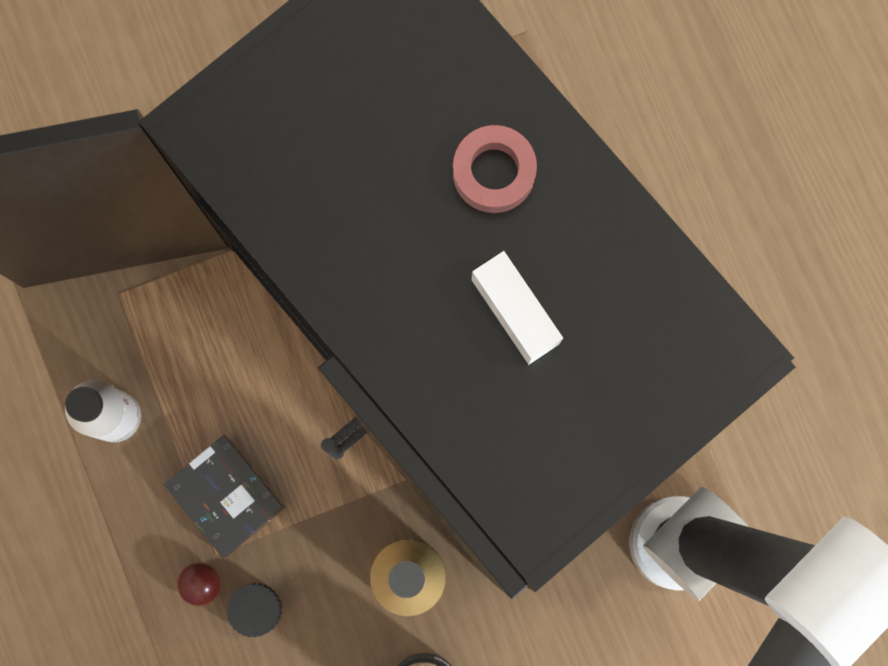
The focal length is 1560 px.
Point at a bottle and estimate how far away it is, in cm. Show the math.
Position in the image: (408, 577)
Edges: (408, 539), (408, 615)
Apparent span = 615 - 539 = 76 px
Actual span ≈ 6.3 cm
Depth = focal length * actual span / apparent span = 1560 * 6.3 / 76 = 129.3 cm
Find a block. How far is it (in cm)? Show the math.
Position in the image: (516, 307)
Edges: (486, 263), (546, 352)
Apparent span = sqrt((546 - 486)^2 + (352 - 263)^2) = 107 px
Actual span ≈ 7.0 cm
Depth = focal length * actual span / apparent span = 1560 * 7.0 / 107 = 102.1 cm
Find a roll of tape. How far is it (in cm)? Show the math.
Position in the image: (506, 145)
Edges: (489, 212), (499, 126)
Apparent span = sqrt((499 - 489)^2 + (212 - 126)^2) = 87 px
Actual span ≈ 5.8 cm
Depth = focal length * actual span / apparent span = 1560 * 5.8 / 87 = 104.0 cm
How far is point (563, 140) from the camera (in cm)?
105.3
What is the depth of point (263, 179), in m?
1.05
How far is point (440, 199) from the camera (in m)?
1.05
